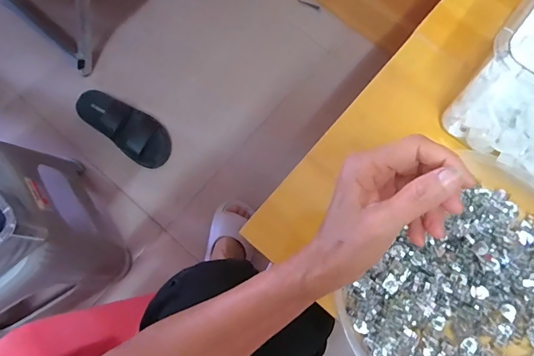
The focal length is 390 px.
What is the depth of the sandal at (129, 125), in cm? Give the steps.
Edges: (82, 93), (167, 160)
Physical span ≈ 25.4 cm
Apparent span = √((167 − 82)² + (160 − 93)²) = 108 px
Distance from the camera = focal length × physical span / apparent span = 390 × 25.4 / 108 = 91.7 cm
